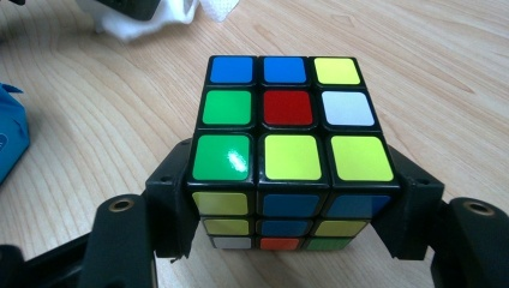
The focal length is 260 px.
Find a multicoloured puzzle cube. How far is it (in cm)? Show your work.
Position in the image: (292, 183)
Edge pixels: (191, 151), (388, 154)
Size in pixels = √((388 − 191)² + (154 − 151)²) = 197 px
Actual size ≈ 5.0 cm
Distance from the camera = focal length × actual size / size in pixels = 260 × 5.0 / 197 = 6.6 cm
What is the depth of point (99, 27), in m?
0.20
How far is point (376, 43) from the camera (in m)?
0.19
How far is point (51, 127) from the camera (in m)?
0.15
